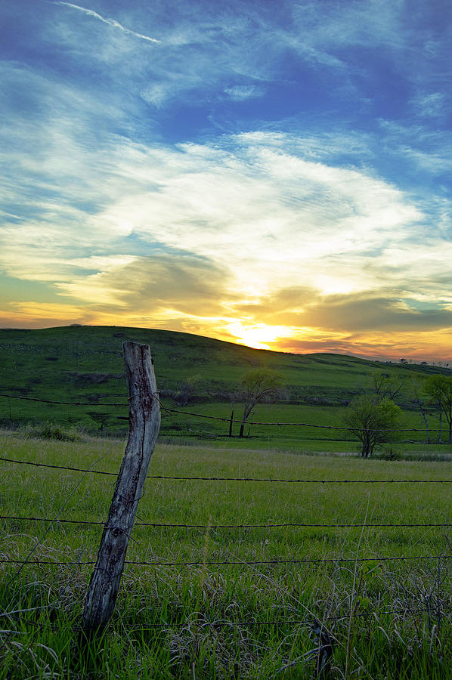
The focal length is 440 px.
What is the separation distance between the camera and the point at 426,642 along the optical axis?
12.5 feet

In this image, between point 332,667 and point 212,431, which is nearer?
point 332,667

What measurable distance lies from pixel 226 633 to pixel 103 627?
1088 millimetres

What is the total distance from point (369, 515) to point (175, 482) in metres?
5.31

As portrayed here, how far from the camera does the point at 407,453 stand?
166 ft

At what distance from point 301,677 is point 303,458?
28484 millimetres

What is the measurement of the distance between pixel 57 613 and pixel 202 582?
134cm

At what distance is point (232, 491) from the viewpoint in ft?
38.4

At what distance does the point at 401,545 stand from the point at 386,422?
5210 cm

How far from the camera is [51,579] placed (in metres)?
4.34

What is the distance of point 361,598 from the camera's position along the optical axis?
430 centimetres

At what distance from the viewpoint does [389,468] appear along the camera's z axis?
2738 centimetres

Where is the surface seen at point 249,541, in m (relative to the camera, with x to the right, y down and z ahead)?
(0.40, 3.36, 7.25)

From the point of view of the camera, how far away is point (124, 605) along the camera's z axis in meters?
4.14

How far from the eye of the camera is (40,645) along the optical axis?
10.7ft

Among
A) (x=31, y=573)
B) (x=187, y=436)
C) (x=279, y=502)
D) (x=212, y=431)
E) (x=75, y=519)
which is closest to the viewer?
(x=31, y=573)

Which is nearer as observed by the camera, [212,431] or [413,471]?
[413,471]

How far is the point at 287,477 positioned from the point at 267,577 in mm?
11574

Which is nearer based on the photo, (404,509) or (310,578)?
(310,578)

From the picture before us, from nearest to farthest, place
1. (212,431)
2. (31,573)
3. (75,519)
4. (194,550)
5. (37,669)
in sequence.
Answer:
(37,669), (31,573), (194,550), (75,519), (212,431)

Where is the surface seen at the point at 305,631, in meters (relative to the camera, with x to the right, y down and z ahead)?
(0.72, 2.63, 3.93)

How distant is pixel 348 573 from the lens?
5676mm

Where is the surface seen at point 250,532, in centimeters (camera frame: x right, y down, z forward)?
(44, 343, 775)
